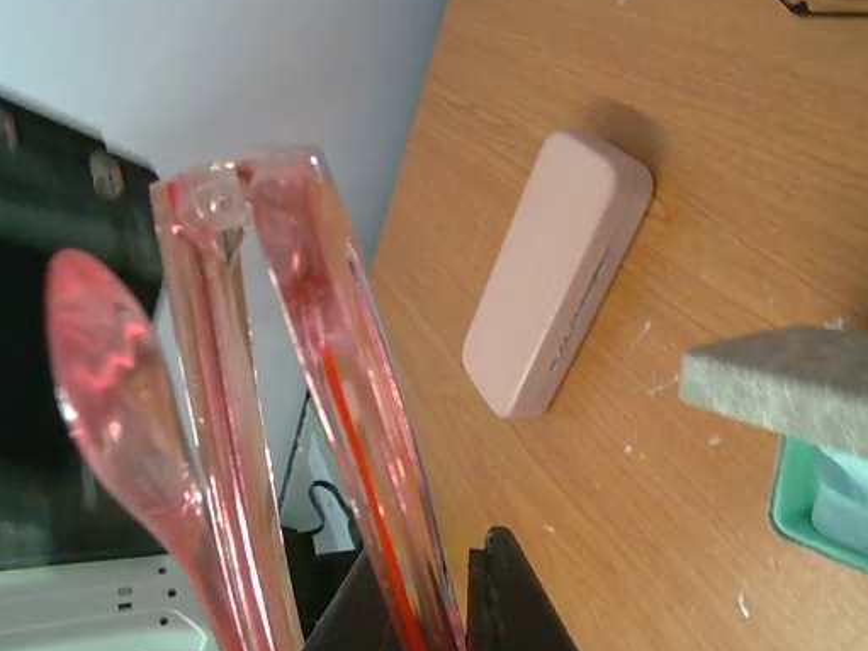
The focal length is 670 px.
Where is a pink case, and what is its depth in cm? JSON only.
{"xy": [586, 198], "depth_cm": 33.7}
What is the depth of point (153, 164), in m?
0.61
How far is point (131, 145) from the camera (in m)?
0.59
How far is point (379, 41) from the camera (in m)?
0.62
